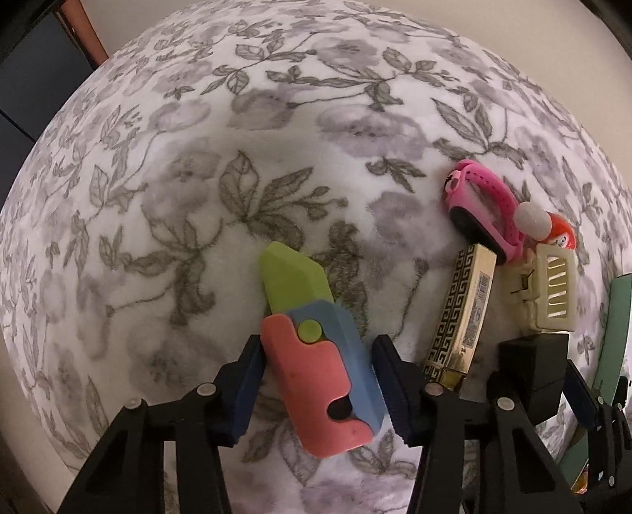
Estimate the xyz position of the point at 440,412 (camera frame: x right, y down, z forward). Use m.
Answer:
(0.038, 0.046, 0.060)

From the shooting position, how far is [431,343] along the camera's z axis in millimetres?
119

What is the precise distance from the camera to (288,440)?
10.7 cm

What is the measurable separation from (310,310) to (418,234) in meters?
0.07

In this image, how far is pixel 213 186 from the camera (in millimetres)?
147

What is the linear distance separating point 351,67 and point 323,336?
21.7 cm

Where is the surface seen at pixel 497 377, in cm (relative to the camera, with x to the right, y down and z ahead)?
(10.2, 6.5, 10.5)

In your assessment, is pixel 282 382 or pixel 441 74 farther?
pixel 441 74

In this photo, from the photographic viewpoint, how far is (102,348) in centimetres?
12.1

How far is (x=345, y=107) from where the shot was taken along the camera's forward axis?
0.534 ft

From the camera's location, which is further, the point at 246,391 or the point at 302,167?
the point at 302,167

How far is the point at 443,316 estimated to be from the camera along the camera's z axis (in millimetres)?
119

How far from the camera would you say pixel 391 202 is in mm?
140

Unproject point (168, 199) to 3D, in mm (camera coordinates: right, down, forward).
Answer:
(-97, -40, 147)

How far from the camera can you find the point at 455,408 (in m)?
0.06

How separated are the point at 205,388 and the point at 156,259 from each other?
0.320 feet

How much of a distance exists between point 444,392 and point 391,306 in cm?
5.9

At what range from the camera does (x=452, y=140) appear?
154 mm

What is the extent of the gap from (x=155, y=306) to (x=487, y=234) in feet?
0.64

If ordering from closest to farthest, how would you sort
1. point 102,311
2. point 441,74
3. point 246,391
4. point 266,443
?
point 246,391 → point 266,443 → point 102,311 → point 441,74

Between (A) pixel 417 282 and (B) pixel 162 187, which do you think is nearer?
(A) pixel 417 282

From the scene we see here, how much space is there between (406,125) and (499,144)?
0.09 metres

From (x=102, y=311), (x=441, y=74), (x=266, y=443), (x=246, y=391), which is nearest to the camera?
(x=246, y=391)
